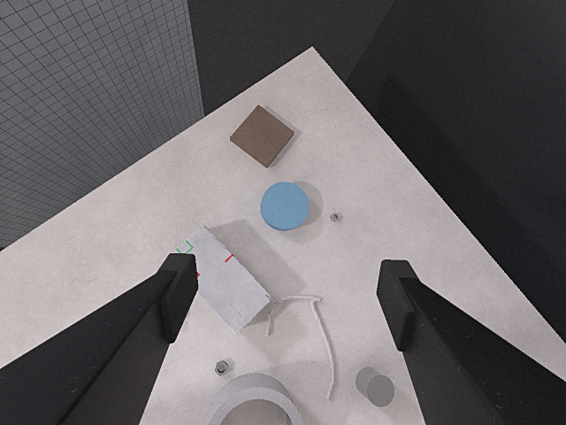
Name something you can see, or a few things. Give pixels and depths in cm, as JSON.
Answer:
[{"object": "nut", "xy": [221, 372], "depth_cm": 34.7}, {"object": "cylinder", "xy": [375, 387], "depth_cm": 34.3}, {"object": "cap", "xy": [284, 206], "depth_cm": 37.8}, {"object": "tile", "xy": [262, 135], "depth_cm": 40.0}, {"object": "box", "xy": [225, 281], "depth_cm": 33.3}]

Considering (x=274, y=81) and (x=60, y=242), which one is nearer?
(x=60, y=242)

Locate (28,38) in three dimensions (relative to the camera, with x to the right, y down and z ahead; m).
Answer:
(-0.422, -0.288, 0.535)

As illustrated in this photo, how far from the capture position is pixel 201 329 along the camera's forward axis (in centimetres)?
35.5

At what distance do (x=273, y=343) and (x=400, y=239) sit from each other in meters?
0.203

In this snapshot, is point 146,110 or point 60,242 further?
point 146,110

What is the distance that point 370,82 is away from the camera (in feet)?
2.370

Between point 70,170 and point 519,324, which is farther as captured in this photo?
point 70,170

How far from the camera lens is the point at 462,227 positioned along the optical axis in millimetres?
432

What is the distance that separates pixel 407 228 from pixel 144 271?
1.061 feet

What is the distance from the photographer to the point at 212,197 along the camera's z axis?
15.15 inches

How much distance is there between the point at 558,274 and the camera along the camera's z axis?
2.127 ft

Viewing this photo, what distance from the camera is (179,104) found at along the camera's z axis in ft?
3.336

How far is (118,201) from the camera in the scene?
0.366 m

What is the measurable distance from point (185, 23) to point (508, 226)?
840 millimetres

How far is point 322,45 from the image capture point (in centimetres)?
154.1

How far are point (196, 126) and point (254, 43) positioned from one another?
1.273 meters

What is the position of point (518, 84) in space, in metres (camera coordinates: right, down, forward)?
(0.353, -0.191, 0.483)
